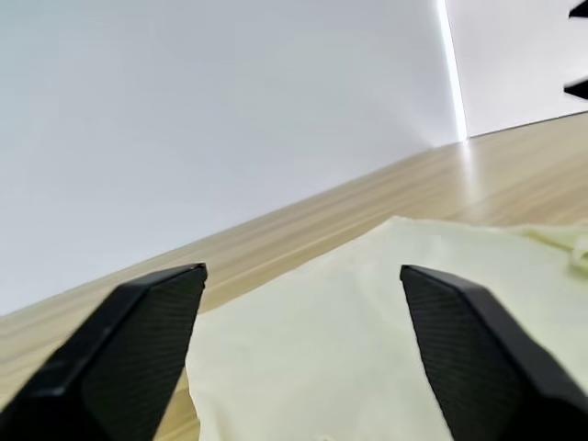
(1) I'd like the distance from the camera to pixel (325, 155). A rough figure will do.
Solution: About 0.73 metres
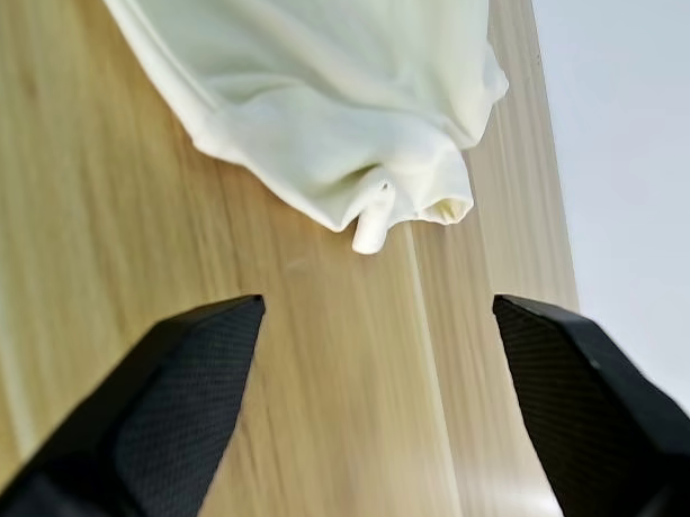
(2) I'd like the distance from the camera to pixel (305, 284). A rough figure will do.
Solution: About 0.17 metres
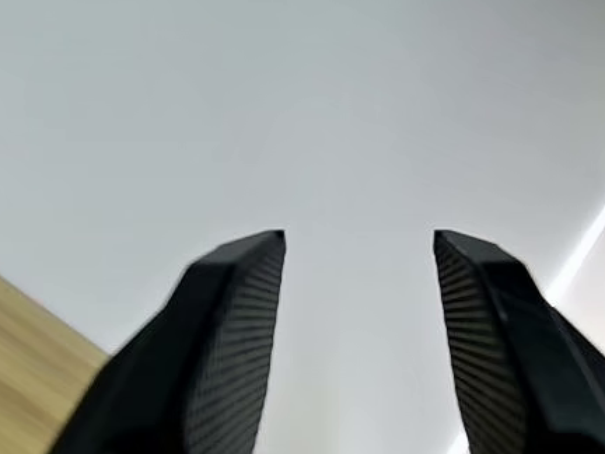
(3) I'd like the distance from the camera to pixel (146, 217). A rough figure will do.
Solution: About 0.57 metres
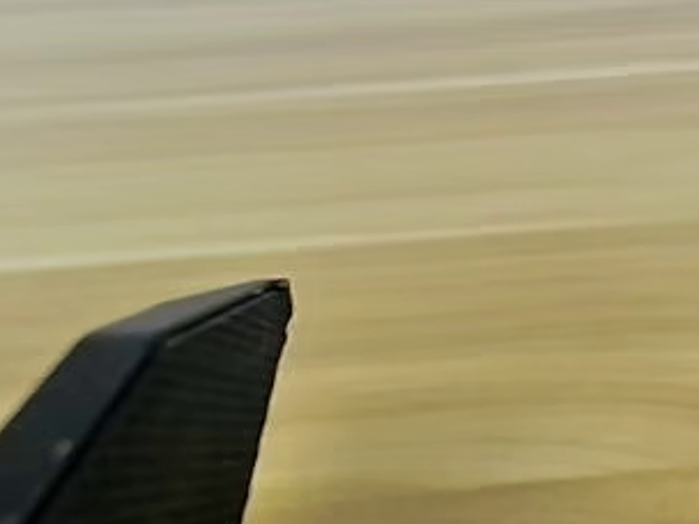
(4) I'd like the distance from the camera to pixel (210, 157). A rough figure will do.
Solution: About 0.27 metres
